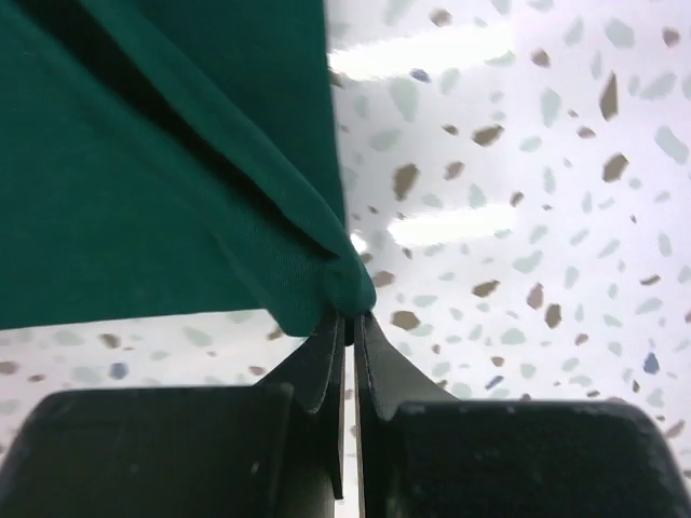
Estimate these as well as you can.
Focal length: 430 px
**Could you tell me how far apart point column 586, row 292 and point column 425, row 59 really are?
[A] 0.86 m
[B] 0.33 m
[C] 0.53 m
[D] 0.20 m**
D

**Point column 148, row 194 is it farther from camera than point column 586, row 292?
[A] No
[B] Yes**
A

**Estimate the camera's range to point column 642, row 94.
[A] 0.52 m
[B] 0.26 m**
B

